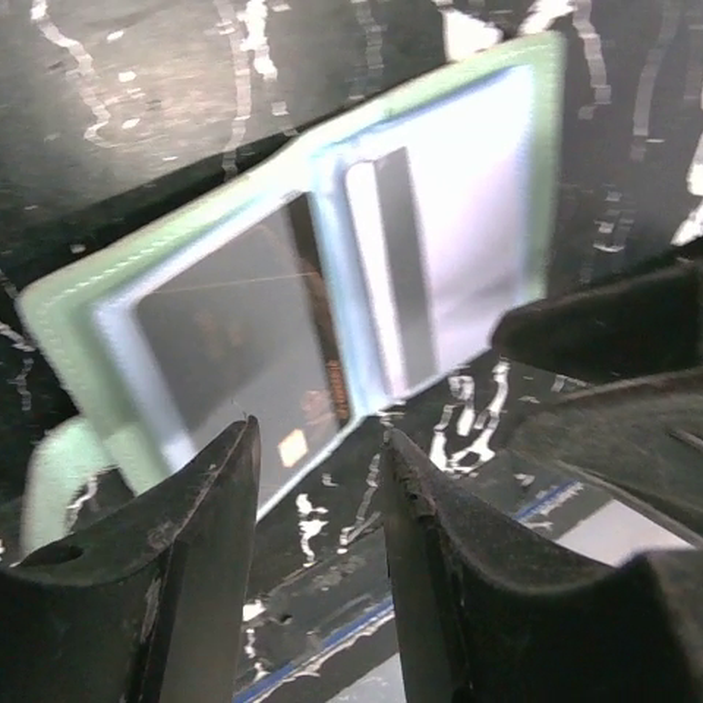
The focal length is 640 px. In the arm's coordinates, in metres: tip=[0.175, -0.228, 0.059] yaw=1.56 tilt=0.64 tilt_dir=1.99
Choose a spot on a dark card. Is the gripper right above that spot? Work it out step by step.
Dark card: pixel (227, 330)
Going straight down, the gripper lands at: (258, 375)
Offset right in the picture: about -0.007 m
Offset up in the picture: about 0.017 m
Picture right, in the arm's axes = (cos(yaw), sin(yaw)) = (cos(1.56), sin(1.56)) = (0.011, 1.000)
Picture up, in the arm's axes = (-sin(yaw), cos(yaw)) = (-1.000, 0.011)
Move = offset right * picture right + offset up * picture up = -0.007 * (0.011, 1.000) + 0.017 * (-1.000, 0.011) = (-0.017, -0.007) m
Target = tip + move = (0.175, -0.228) + (-0.017, -0.007) = (0.158, -0.235) m
Distance to move = sqrt((-0.017)^2 + (-0.007)^2) = 0.018 m
Lined up (within 0.02 m)? 0.018 < 0.02, so yes
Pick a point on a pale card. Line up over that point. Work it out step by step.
Pale card: pixel (441, 242)
Going straight down, the gripper lands at: (258, 375)
Offset right in the picture: about 0.063 m
Offset up in the picture: about 0.021 m
Picture right, in the arm's axes = (cos(yaw), sin(yaw)) = (cos(1.56), sin(1.56)) = (0.011, 1.000)
Picture up, in the arm's axes = (-sin(yaw), cos(yaw)) = (-1.000, 0.011)
Move = offset right * picture right + offset up * picture up = 0.063 * (0.011, 1.000) + 0.021 * (-1.000, 0.011) = (-0.020, 0.063) m
Target = tip + move = (0.175, -0.228) + (-0.020, 0.063) = (0.155, -0.165) m
Distance to move = sqrt((-0.020)^2 + 0.063^2) = 0.066 m
Already lined up (within 0.02 m)? 0.066 >= 0.02, so no
